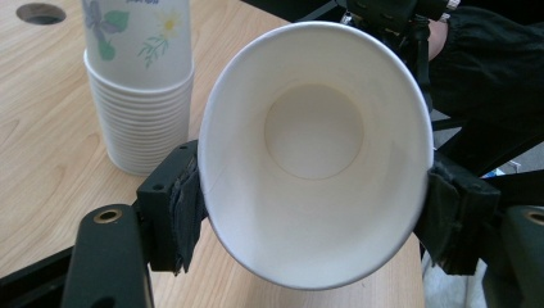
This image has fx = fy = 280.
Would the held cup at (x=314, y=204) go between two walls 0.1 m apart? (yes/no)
Yes.
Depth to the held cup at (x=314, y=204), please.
Roughly 0.121 m.
